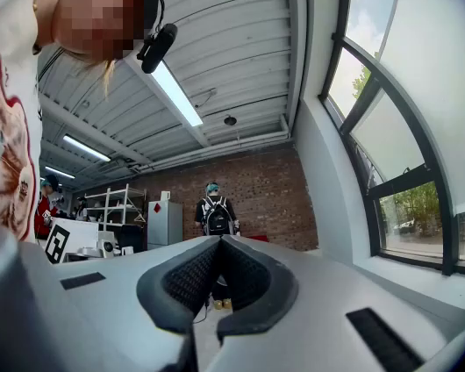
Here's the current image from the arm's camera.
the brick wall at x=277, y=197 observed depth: 2.54 m
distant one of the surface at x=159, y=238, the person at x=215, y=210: the surface at x=159, y=238
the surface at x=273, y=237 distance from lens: 2.40 m
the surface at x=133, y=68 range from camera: 0.93 m
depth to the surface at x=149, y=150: 2.88 m
